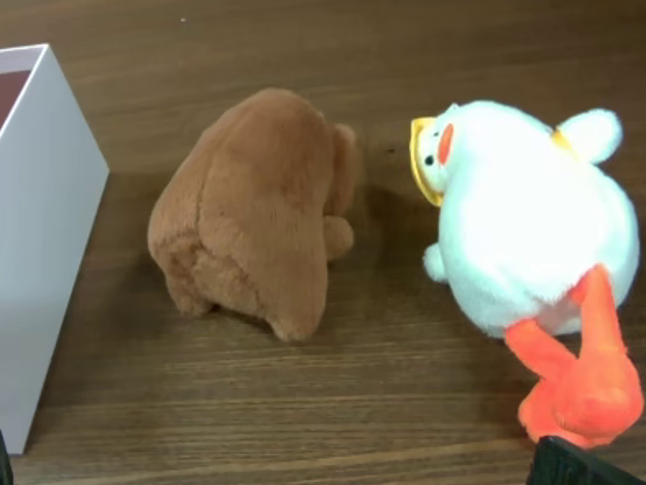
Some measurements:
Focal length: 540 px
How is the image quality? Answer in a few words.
Slightly soft, with bright highlights.
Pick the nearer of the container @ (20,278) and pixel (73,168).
container @ (20,278)
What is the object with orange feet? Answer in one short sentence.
It is a white plush bird, like a duck.
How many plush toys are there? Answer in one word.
Two
